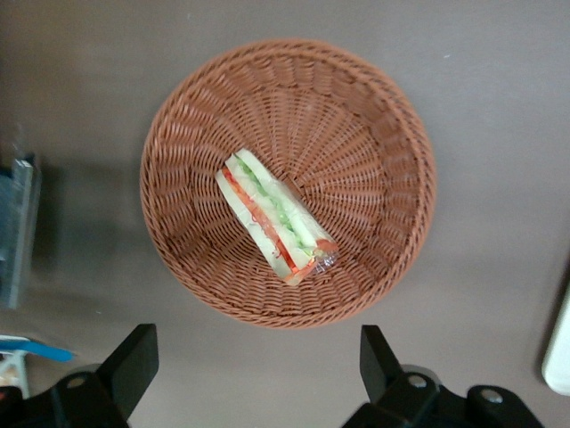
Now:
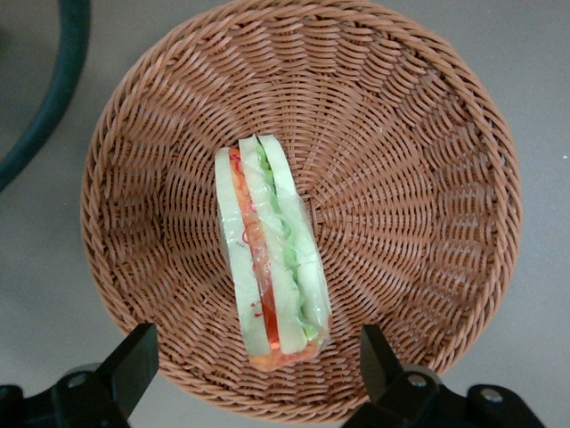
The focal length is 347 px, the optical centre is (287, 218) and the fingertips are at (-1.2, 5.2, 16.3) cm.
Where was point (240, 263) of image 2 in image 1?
[257, 234]
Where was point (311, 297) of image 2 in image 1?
[301, 233]
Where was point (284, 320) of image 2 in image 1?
[292, 252]
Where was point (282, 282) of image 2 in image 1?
[283, 233]
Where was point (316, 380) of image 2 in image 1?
[330, 292]
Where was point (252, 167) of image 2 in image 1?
[239, 175]
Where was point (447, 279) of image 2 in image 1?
[397, 216]
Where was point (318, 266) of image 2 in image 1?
[300, 215]
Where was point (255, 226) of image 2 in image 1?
[256, 209]
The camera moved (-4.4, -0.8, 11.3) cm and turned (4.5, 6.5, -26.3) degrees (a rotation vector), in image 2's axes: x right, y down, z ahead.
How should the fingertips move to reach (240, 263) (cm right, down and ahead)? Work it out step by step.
Same point in image 1: (257, 234)
Lens distortion: small
With the camera's turn undone = (257, 234) rotated by (-4.5, -6.5, 26.3) degrees = (208, 237)
Disparity in x = 208 − 240 = -32 px
Pixels from centre = 208 − 287 = -79 px
Depth = (focal length × move right − pixels from centre × move ahead) ÷ disparity = (347 × (-4.4) − (-79) × 11.3) ÷ (-32) = (-1526.8 − (-892.7)) ÷ (-32) = -634.1 ÷ (-32) = 19.8 cm
Right of the camera = (x − centre x) × depth ÷ focal length = (240 − 287) × 19.8 ÷ 347 = -2.7 cm
Down from the camera = (y − centre y) × depth ÷ focal length = (263 − 218) × 19.8 ÷ 347 = 2.6 cm
From the fingertips = (right, down, depth) − fingertips = (-2.7, 2.6, 19.8) − (-1.2, 5.2, 16.3) = (-1.5, -2.6, 3.5) cm
Would the fingertips close on that exact spot? no
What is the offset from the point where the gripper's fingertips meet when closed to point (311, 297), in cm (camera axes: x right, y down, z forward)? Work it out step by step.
Same point in image 1: (301, 233)
Lens distortion: small
With the camera's turn undone = (301, 233) rotated by (-4.5, -6.5, 26.3) degrees = (249, 255)
Disparity in x = 249 − 311 = -62 px
Pixels from centre = 249 − 287 = -38 px
Depth = (focal length × move right − pixels from centre × move ahead) ÷ disparity = (347 × (-4.4) − (-38) × 11.3) ÷ (-62) = (-1526.8 − (-429.4)) ÷ (-62) = -1097.4 ÷ (-62) = 17.7 cm
Right of the camera = (x − centre x) × depth ÷ focal length = (311 − 287) × 17.7 ÷ 347 = 1.2 cm
Down from the camera = (y − centre y) × depth ÷ focal length = (297 − 218) × 17.7 ÷ 347 = 4.0 cm
From the fingertips = (right, down, depth) − fingertips = (1.2, 4.0, 17.7) − (-1.2, 5.2, 16.3) = (2.4, -1.2, 1.4) cm
Would the fingertips close on that exact spot? no
